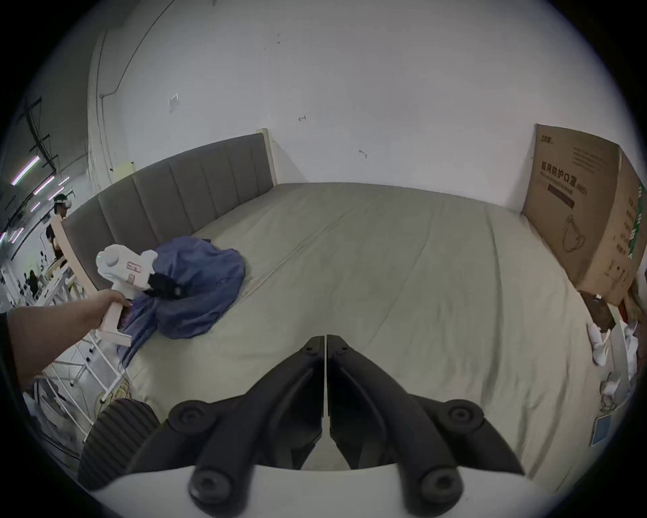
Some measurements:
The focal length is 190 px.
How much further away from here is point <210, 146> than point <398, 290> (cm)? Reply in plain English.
About 33.9 cm.

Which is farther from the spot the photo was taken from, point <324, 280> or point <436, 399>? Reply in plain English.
That's point <324, 280>.

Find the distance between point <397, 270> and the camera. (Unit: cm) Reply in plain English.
The depth is 40.3 cm.

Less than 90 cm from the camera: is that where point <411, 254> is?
Yes.

